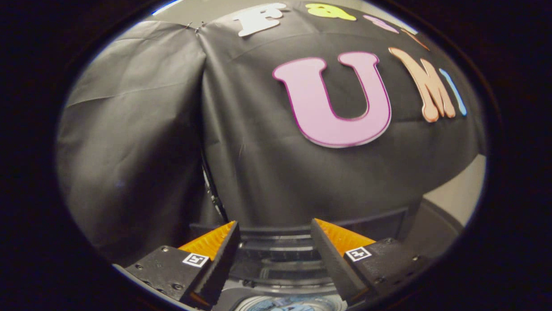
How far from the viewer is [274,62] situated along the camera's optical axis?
0.276 m

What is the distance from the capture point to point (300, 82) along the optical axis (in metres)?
0.271

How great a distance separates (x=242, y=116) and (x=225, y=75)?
147 millimetres

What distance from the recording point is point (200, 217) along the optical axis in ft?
1.221

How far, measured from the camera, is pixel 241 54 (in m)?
0.292

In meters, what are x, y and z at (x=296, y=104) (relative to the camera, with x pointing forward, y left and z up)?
(0.277, -0.040, 0.117)

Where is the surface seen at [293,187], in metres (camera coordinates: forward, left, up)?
(0.278, -0.033, -0.072)

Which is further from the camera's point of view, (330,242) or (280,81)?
(280,81)

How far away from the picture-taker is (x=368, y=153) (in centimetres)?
24.1

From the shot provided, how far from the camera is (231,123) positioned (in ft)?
0.996

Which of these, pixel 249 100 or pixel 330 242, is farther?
pixel 249 100

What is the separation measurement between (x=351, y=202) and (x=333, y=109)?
21.1cm

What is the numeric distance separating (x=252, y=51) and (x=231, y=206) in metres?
0.454

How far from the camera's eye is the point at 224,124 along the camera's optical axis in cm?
31.0

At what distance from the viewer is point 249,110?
0.291 m

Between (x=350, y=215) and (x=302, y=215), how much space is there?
0.336 feet

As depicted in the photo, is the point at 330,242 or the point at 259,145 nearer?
the point at 330,242

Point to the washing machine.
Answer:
[280,267]
